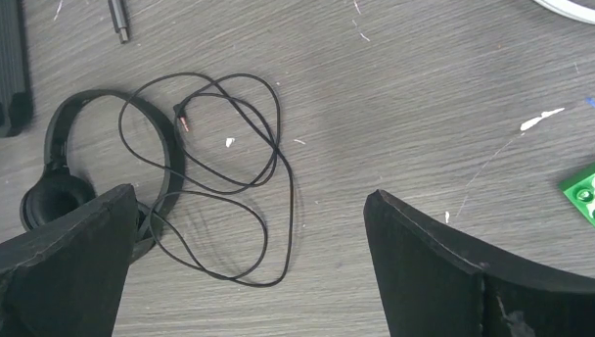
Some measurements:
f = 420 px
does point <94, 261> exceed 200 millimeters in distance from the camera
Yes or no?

No.

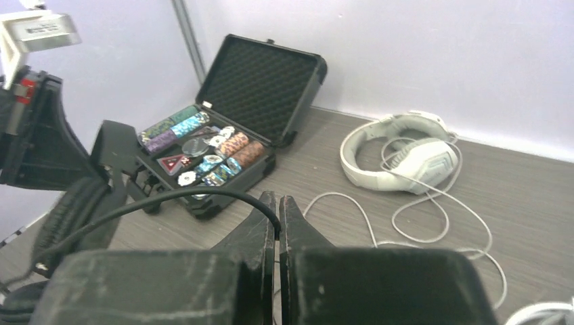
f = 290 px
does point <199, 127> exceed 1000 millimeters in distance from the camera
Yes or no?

No.

